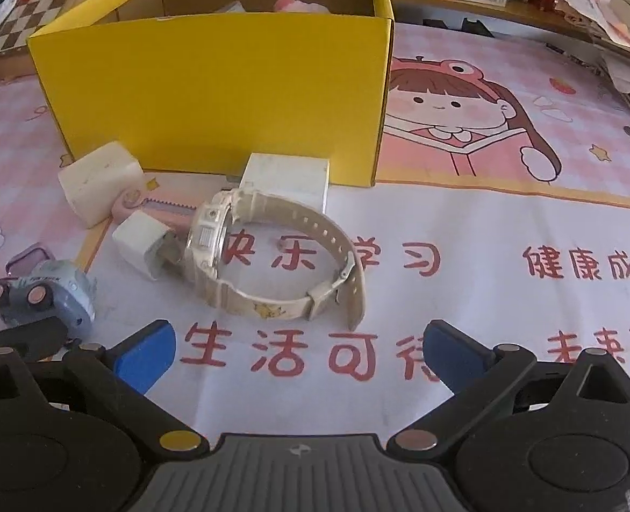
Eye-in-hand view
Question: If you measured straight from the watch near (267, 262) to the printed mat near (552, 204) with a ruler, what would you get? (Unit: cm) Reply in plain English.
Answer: Taking depth into account, the watch near (267, 262) and the printed mat near (552, 204) are 21.1 centimetres apart.

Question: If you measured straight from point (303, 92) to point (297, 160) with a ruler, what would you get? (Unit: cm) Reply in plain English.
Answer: Taking depth into account, point (303, 92) and point (297, 160) are 4.5 centimetres apart.

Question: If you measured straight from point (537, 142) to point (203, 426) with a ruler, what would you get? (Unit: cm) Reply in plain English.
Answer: Taking depth into account, point (537, 142) and point (203, 426) are 33.6 centimetres apart.

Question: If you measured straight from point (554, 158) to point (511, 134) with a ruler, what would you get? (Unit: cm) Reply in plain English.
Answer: Taking depth into account, point (554, 158) and point (511, 134) are 4.5 centimetres apart.

